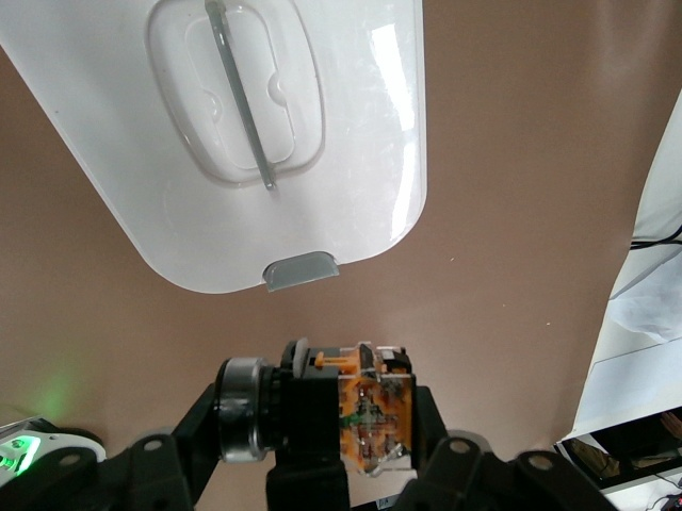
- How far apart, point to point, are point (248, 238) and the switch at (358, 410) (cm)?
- Looks like 23 centimeters.
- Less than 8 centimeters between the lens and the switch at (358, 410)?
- no
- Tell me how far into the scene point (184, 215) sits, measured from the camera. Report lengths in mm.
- Approximately 307 millimeters.
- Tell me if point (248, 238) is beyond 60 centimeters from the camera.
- no
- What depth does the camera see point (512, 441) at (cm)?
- About 109 centimeters from the camera.
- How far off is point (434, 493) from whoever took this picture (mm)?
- Approximately 86 millimeters.
